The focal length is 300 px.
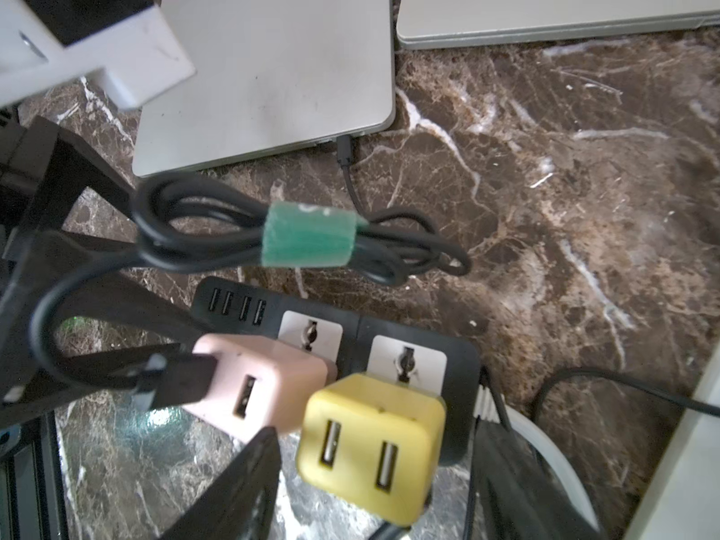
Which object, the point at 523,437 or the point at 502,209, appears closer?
the point at 523,437

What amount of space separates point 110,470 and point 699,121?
0.39 metres

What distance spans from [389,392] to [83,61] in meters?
0.14

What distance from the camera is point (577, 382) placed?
0.438 ft

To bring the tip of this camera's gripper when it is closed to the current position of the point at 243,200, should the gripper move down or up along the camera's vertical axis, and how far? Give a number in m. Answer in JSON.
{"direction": "up", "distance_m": 0.065}

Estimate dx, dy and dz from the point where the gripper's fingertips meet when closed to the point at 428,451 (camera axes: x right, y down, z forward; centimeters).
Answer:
(1.3, -0.3, -1.1)

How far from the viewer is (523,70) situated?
0.557 ft

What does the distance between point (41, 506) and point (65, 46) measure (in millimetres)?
290

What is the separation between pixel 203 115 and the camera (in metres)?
0.23

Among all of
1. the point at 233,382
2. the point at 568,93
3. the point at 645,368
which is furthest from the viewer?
the point at 568,93

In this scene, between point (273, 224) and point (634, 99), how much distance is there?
0.634 ft

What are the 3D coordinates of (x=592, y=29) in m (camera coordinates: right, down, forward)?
(0.124, -0.119, 0.152)

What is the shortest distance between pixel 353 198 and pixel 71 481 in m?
0.27

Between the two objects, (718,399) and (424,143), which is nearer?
(718,399)

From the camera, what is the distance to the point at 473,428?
12.0cm

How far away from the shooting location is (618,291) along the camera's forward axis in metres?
0.13

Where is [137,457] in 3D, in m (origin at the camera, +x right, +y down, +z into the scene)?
(-0.146, 0.116, 0.210)

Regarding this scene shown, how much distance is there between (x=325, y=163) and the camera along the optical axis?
203mm

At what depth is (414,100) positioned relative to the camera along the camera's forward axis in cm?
19.0

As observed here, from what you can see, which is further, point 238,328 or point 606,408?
point 238,328

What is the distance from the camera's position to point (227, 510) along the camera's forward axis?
0.07 m

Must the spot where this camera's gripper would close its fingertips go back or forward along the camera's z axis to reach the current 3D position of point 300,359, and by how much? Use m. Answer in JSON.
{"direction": "forward", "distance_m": 0.027}

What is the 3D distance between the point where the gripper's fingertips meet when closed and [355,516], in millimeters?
91

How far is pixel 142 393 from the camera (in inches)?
3.53

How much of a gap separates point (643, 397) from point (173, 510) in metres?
0.26

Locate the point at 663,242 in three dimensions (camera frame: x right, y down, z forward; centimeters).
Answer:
(14.2, -1.2, 13.2)

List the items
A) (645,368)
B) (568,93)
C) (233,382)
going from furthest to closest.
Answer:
(568,93) → (645,368) → (233,382)
